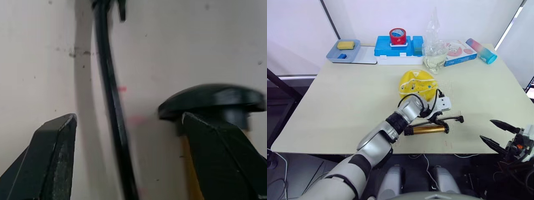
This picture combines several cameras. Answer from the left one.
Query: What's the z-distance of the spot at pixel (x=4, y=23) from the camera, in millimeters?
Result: I'd estimate 142 mm.
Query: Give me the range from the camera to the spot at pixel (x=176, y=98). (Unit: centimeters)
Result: It's about 11.4 cm away.
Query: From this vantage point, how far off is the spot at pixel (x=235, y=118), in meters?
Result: Close to 0.114 m.
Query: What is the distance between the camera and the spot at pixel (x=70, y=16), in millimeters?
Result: 150 mm from the camera.
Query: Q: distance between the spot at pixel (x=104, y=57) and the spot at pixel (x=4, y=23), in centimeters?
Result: Estimated: 6.4 cm.
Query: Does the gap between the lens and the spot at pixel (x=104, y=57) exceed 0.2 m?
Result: nope
